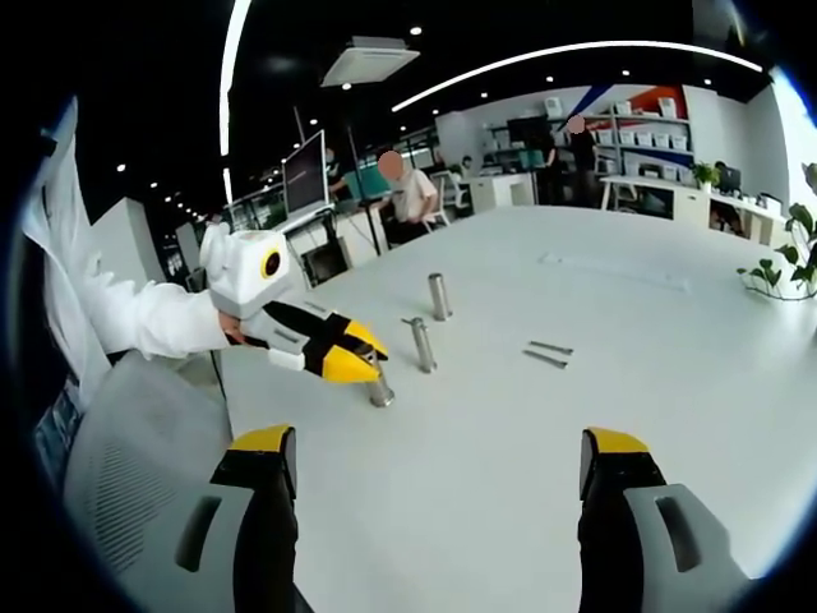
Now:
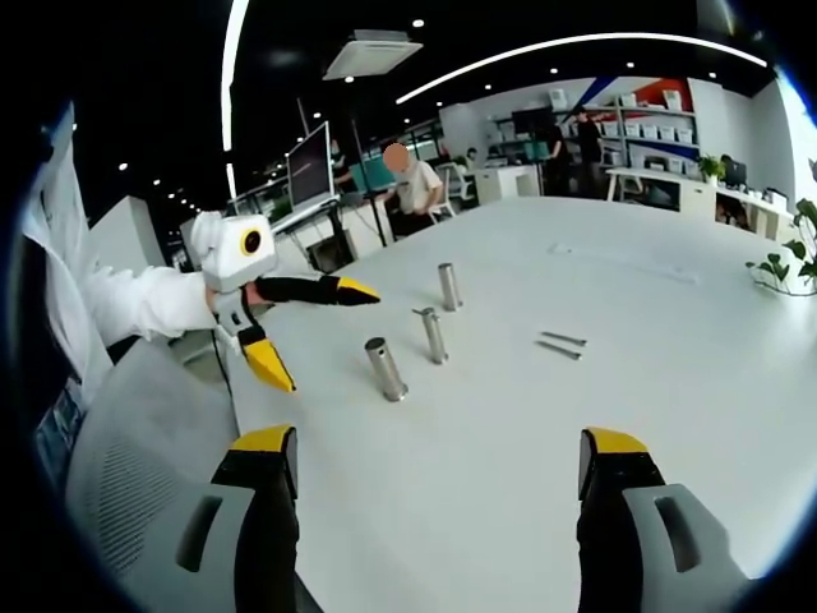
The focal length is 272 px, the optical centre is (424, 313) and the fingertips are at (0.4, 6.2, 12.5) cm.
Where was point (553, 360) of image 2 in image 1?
[540, 368]
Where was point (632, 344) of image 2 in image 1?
[621, 351]
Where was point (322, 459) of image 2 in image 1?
[313, 461]
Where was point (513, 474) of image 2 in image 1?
[500, 479]
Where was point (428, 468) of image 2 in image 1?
[416, 472]
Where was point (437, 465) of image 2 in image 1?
[424, 469]
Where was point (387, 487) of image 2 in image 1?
[376, 489]
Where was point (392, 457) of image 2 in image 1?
[381, 461]
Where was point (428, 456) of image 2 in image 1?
[416, 461]
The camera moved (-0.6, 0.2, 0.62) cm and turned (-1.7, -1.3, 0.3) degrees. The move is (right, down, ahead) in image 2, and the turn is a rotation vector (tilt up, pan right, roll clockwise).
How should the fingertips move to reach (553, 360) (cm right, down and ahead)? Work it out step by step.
Match in image 1: (540, 368)
Lens distortion: small
Corrected for the turn = (540, 368) rotated by (1.7, 1.3, -0.3) degrees = (547, 360)
Disparity in x = 547 − 553 = -6 px, too small to triangulate
Estimated depth ≈ 24.6 cm
Right of the camera ≈ 12.8 cm
Down from the camera ≈ 4.7 cm
From the fingertips = (right, down, depth) − fingertips = (12.8, 4.7, 24.6) − (0.4, 6.2, 12.5) = (12.4, -1.5, 12.1) cm
Is that point where the fingertips would close? no
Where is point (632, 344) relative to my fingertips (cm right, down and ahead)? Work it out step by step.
Match in image 1: (621, 351)
Lens distortion: too large to triangulate
Estimated depth ≈ 22.6 cm
Right of the camera ≈ 22.2 cm
Down from the camera ≈ 3.3 cm
From the fingertips = (right, down, depth) − fingertips = (22.2, 3.3, 22.6) − (0.4, 6.2, 12.5) = (21.8, -2.9, 10.1) cm
Is that point where the fingertips would close? no
